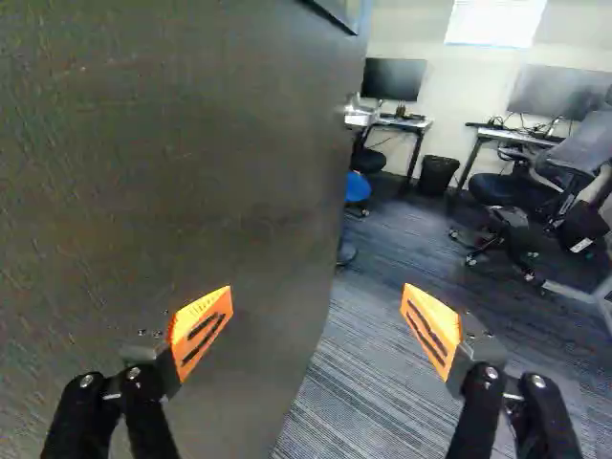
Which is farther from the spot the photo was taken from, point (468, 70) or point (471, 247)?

My answer is point (468, 70).

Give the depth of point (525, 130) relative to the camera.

Looks like 6.7 ft.

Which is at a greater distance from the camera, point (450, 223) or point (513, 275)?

point (450, 223)

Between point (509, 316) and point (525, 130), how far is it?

Roughly 6.0 ft.

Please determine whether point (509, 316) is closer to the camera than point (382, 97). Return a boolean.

true

